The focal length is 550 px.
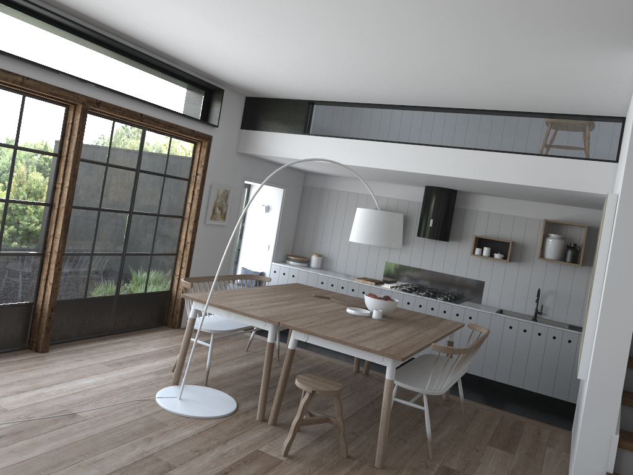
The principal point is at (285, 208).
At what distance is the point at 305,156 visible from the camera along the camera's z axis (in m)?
6.29

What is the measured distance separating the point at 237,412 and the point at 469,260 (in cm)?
419

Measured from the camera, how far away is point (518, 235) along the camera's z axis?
689 centimetres

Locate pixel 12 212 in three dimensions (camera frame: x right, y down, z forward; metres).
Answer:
(-2.22, 0.03, 4.43)

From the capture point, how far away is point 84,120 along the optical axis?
4735mm

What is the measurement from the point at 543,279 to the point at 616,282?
12.2ft

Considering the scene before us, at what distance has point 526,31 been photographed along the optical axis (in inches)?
128

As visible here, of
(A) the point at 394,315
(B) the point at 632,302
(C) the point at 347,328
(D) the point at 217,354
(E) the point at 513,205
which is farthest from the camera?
(E) the point at 513,205

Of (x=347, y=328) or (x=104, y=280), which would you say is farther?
(x=104, y=280)

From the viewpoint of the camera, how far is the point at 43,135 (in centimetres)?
458

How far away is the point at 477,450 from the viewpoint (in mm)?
4145

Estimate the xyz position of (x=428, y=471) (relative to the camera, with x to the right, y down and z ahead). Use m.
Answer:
(0.96, 1.76, 3.65)

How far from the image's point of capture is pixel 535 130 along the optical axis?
521 centimetres

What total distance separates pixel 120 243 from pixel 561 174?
4.27 meters

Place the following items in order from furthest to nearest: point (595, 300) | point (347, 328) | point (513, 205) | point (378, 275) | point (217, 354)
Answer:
point (378, 275) > point (513, 205) > point (217, 354) > point (347, 328) > point (595, 300)

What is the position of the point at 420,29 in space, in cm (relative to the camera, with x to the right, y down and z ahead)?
(86, -114, 350)

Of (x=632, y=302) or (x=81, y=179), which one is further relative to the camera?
(x=81, y=179)

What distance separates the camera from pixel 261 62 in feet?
16.3

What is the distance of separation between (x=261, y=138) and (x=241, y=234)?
80.8 inches

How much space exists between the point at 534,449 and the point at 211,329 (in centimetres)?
277

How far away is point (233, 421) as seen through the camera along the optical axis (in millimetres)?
3937

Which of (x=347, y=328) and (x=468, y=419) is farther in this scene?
(x=468, y=419)

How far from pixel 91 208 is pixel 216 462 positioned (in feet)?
9.09
